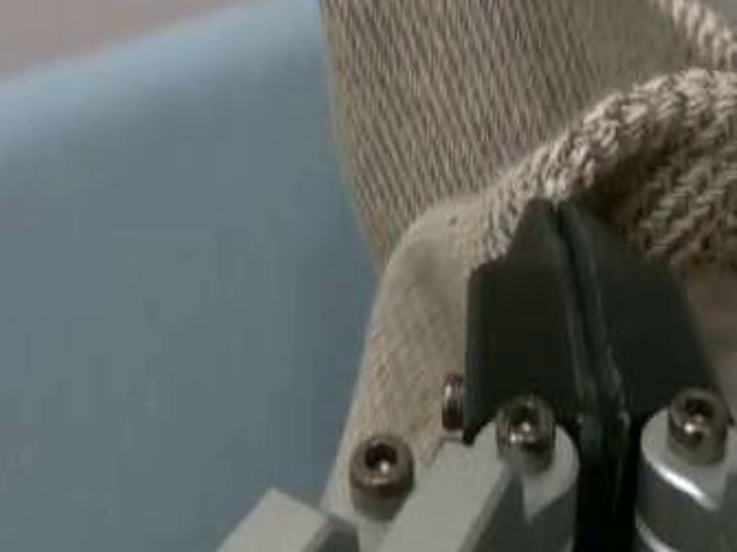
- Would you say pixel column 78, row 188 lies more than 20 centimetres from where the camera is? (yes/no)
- Yes.
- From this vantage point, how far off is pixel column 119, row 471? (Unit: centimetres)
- 56.8 centimetres.
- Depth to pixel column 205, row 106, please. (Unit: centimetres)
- 55.6 centimetres.
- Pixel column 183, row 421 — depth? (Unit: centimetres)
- 58.1 centimetres.
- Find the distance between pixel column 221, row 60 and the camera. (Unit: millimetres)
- 560 millimetres.
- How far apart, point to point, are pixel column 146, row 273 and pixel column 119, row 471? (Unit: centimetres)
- 11.3 centimetres.
